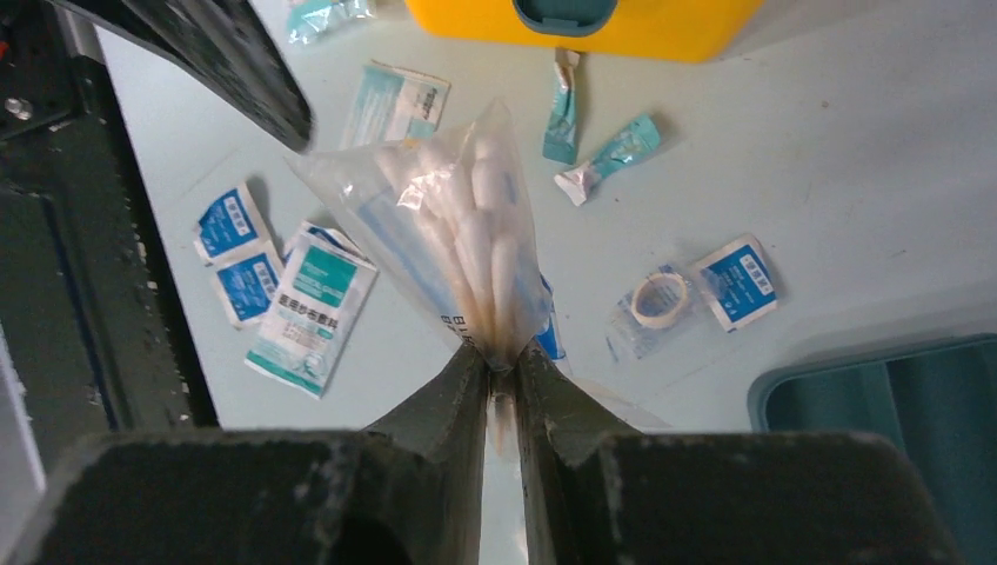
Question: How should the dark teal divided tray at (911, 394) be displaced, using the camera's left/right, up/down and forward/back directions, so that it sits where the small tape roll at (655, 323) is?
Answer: Left: 15.5 cm, up: 4.3 cm, forward: 1.7 cm

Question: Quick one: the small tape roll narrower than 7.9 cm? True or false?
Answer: True

